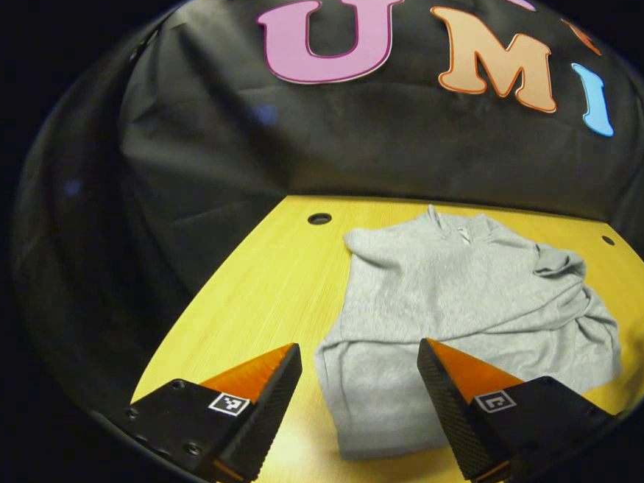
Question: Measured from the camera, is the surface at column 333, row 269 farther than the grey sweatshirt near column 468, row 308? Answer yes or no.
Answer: Yes.

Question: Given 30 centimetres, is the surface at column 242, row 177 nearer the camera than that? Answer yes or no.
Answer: No.

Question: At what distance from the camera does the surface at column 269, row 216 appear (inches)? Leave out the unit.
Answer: 21.9

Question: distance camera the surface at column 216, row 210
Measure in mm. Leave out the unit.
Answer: 599

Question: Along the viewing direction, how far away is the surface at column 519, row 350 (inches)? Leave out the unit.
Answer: 6.7

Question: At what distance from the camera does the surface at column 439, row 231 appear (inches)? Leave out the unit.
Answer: 15.3

